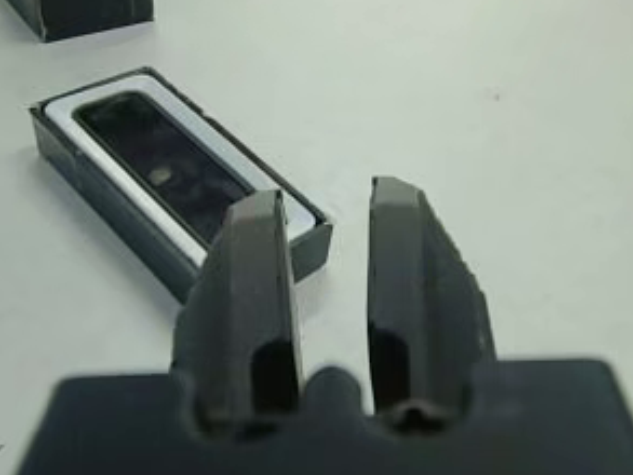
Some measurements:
Operator: From the camera's point of view, is the point at (74,258) more than 10cm away? Return a boolean.
Robot: True
Operator: Need depth of the point at (359,216) from the camera.
Robot: About 24.1cm
Operator: camera to the point at (316,80) longer than camera to the point at (70,93)? Return a boolean.
Robot: True
Operator: Let me check the distance from the point at (316,80) to the point at (70,93).
Robot: About 11.2cm
Operator: If I drew a straight line from the point at (294,50) to the point at (14,3), how long would it be?
Robot: About 13.3cm
Operator: Let me know whether the point at (294,50) is farther from the camera than 20cm. Return a boolean.
Robot: True
Operator: Checking: how far is the point at (14,3) from my camera right now?
Robot: About 30.7cm
Operator: What distance is the point at (106,109) from the camera at?
Robot: About 23.1cm
